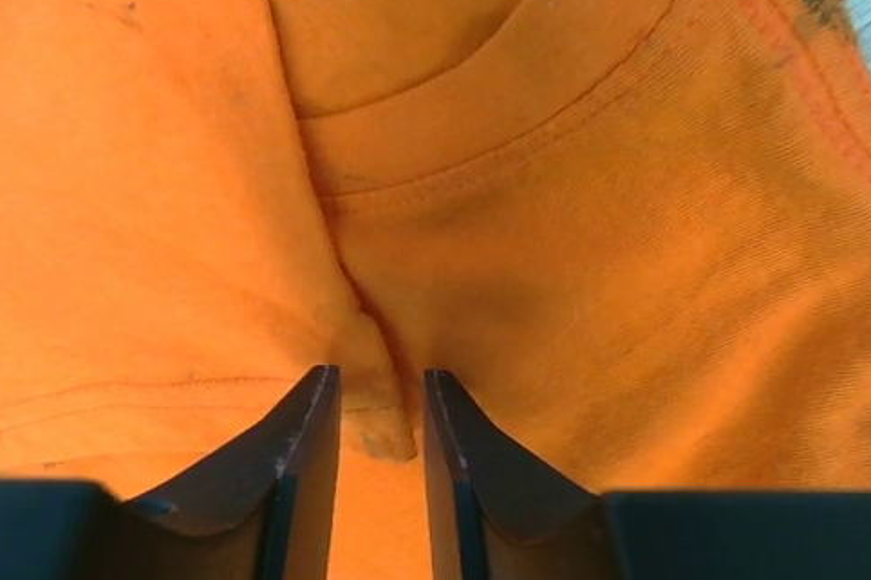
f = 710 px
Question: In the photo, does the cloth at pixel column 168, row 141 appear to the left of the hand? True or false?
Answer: True

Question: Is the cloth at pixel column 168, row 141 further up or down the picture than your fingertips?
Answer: Up

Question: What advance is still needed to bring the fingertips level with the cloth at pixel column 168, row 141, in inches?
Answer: 1.5

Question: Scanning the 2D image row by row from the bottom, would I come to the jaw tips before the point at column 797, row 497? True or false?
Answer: False

